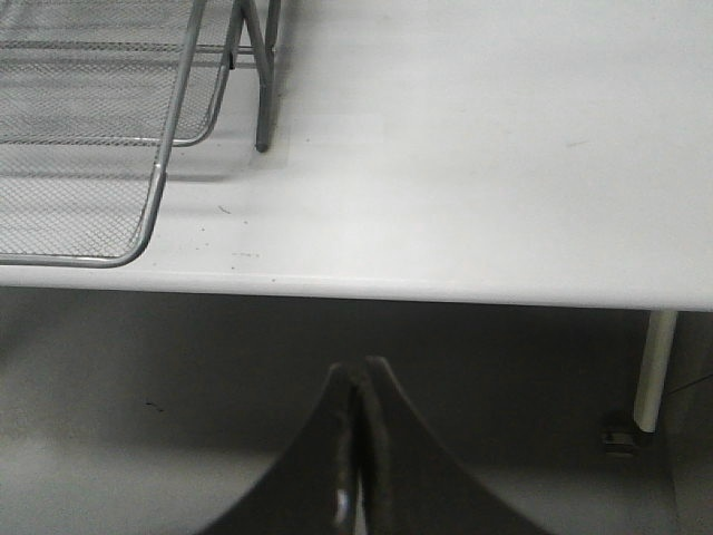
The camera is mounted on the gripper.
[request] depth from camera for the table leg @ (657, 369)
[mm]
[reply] 735
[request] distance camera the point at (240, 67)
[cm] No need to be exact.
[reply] 48
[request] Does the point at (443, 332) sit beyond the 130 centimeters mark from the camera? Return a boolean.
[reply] false
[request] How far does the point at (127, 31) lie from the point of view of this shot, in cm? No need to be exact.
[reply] 49
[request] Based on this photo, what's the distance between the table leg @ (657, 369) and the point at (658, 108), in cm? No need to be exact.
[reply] 44
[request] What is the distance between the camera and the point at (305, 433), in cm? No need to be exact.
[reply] 8
